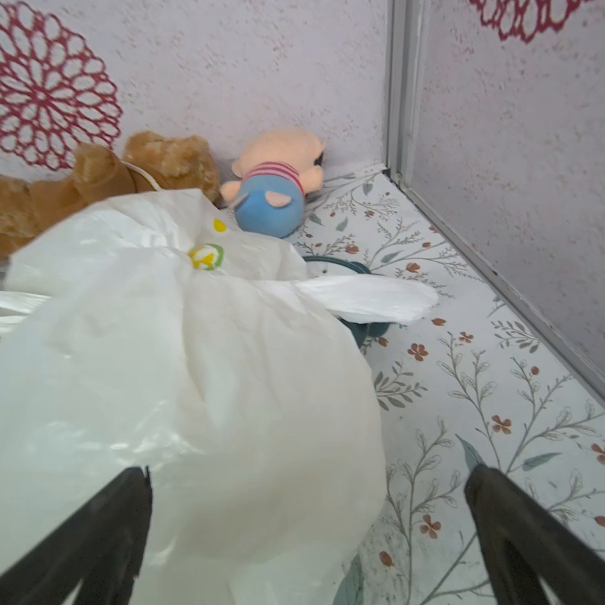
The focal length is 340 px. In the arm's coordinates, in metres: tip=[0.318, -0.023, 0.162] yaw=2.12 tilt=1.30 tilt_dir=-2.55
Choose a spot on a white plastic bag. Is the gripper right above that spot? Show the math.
White plastic bag: at (142, 354)
Where the gripper would land: (350, 594)
Gap right in the image: about -0.066 m
Gap up in the image: about 0.047 m
Image right, in the arm's axes = (cos(yaw), sin(yaw)) = (cos(2.12), sin(2.12)) = (-0.522, 0.853)
Image up, in the arm's axes = (-sin(yaw), cos(yaw)) = (-0.853, -0.522)
Move = gap right * image right + gap up * image up = -0.066 * (-0.522, 0.853) + 0.047 * (-0.853, -0.522) = (-0.006, -0.081) m
New position = tip + move = (0.318, -0.023) + (-0.006, -0.081) = (0.312, -0.104) m
Distance to move = sqrt((-0.006)^2 + (-0.081)^2) = 0.081 m
Lined up (within 0.02 m)? 0.081 >= 0.02, so no
